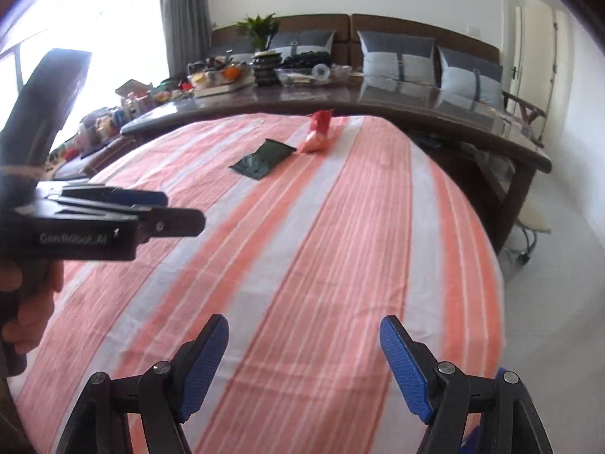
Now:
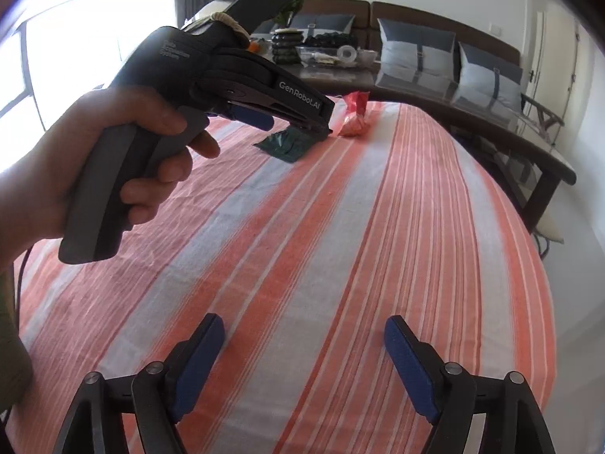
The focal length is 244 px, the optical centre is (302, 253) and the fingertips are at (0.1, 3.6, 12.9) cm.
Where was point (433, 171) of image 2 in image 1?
[381, 175]
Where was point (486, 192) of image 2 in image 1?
[432, 187]
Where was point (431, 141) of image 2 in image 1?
[385, 148]
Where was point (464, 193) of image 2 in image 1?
[407, 191]
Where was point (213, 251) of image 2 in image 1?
[194, 250]
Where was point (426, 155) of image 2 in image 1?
[377, 161]
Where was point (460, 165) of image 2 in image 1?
[412, 166]
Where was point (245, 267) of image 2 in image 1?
[216, 260]
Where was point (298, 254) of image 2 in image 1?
[255, 249]
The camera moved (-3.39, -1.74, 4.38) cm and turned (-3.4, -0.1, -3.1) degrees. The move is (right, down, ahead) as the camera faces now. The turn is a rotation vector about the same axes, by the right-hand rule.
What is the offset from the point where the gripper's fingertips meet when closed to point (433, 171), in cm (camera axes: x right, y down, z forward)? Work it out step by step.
In image 1: (381, 175)
Lens distortion: too large to triangulate
Estimated depth ≈ 20.2 cm
Right of the camera ≈ 12.7 cm
Down from the camera ≈ -8.0 cm
Offset = (right, down, depth) − fingertips = (12.7, -8.0, 20.2) − (0.1, 3.6, 12.9) = (12.6, -11.6, 7.3) cm
Would the fingertips close on that exact spot? no
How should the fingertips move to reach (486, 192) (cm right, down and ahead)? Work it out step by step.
In image 1: (432, 187)
Lens distortion: too large to triangulate
Estimated depth ≈ 18.5 cm
Right of the camera ≈ 18.2 cm
Down from the camera ≈ -6.1 cm
Offset = (right, down, depth) − fingertips = (18.2, -6.1, 18.5) − (0.1, 3.6, 12.9) = (18.1, -9.7, 5.6) cm
Would the fingertips close on that exact spot? no
